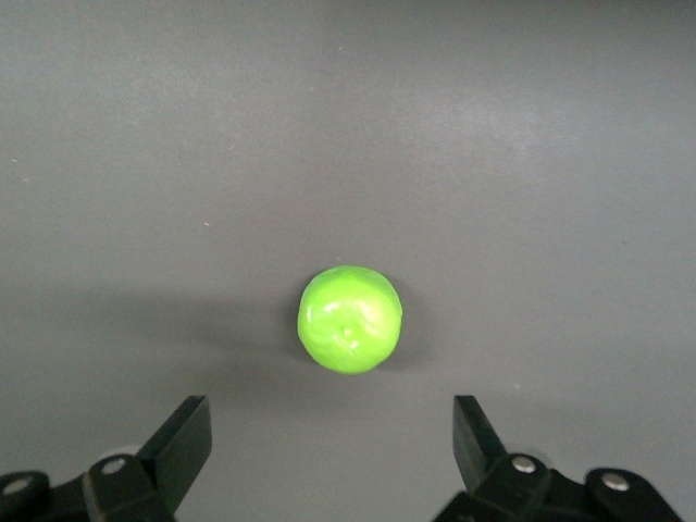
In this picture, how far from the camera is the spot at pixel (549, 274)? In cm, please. 34.5 cm.
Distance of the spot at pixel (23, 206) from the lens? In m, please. 0.343 m.
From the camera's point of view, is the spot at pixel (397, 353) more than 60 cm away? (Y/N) N.
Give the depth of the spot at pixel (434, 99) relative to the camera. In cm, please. 32.8 cm.
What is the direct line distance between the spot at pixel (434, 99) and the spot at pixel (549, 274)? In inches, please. 6.7 in.
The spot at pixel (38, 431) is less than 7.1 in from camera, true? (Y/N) N.
